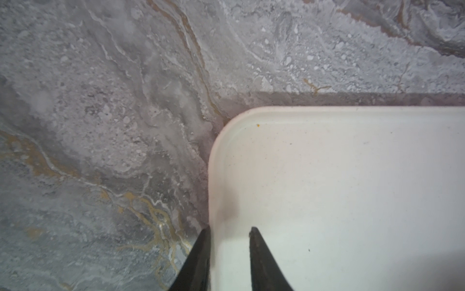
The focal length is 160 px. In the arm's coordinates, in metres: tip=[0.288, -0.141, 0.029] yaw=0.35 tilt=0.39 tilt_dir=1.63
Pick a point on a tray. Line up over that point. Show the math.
Tray: pixel (346, 181)
Where the gripper would land: (226, 221)
Error right in the picture ~ 0.088 m
Error up in the picture ~ 0.022 m
Picture right, in the arm's axes = (cos(yaw), sin(yaw)) = (cos(0.35), sin(0.35)) = (0.939, 0.343)
Picture up, in the arm's axes = (-sin(yaw), cos(yaw)) = (-0.343, 0.939)
Move = error right * picture right + error up * picture up = 0.088 * (0.939, 0.343) + 0.022 * (-0.343, 0.939) = (0.075, 0.051) m
Goal = tip + move = (0.288, -0.141) + (0.075, 0.051) = (0.363, -0.090) m
Distance to move = sqrt(0.075**2 + 0.051**2) = 0.091 m
Lined up already (within 0.02 m)? 0.091 >= 0.02, so no
